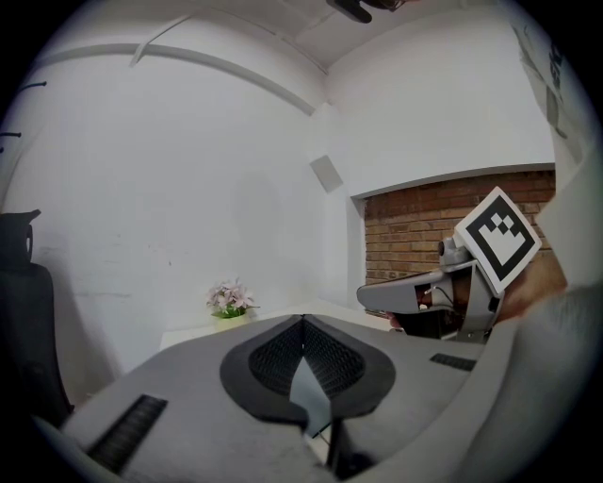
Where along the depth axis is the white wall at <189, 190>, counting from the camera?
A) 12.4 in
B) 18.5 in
B)
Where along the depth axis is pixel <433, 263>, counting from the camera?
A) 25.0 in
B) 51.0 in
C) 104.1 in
A)
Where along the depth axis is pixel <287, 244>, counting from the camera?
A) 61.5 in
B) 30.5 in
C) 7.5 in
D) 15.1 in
B)
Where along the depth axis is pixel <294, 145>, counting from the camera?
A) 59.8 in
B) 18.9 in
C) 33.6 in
C)
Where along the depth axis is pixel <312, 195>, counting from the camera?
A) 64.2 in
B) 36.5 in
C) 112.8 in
B)
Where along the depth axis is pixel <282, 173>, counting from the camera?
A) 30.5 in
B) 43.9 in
A)
